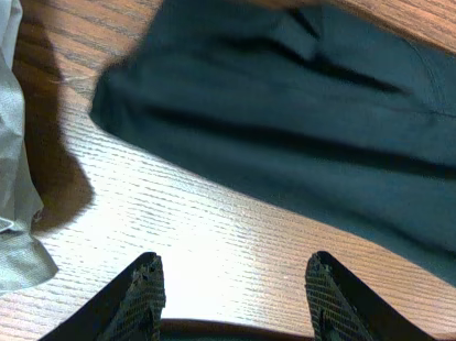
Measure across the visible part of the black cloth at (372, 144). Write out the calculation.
True span ~ 12.9 cm
Opposite edges: (334, 224), (420, 44)
Apparent span = sqrt((420 - 334)**2 + (224 - 44)**2) = 199 px
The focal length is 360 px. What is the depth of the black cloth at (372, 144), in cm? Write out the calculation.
Depth = focal length * true span / apparent span = 360 * 12.9 / 199 = 23.3 cm
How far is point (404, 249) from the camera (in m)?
0.259
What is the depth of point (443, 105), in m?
0.233
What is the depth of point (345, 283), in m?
0.073
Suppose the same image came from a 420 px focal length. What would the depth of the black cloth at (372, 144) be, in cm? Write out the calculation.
Depth = focal length * true span / apparent span = 420 * 12.9 / 199 = 27.2 cm
